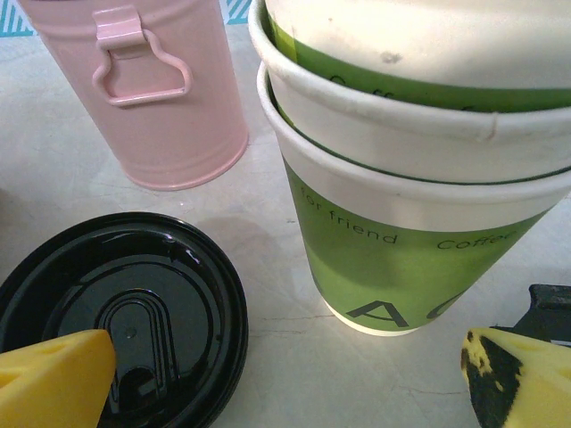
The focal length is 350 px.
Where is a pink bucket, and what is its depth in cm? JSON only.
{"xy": [151, 89], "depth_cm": 16.9}
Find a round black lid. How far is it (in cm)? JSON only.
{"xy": [126, 311], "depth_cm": 14.2}
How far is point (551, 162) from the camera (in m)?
0.057
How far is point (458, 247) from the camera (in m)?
0.081
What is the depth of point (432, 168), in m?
0.061
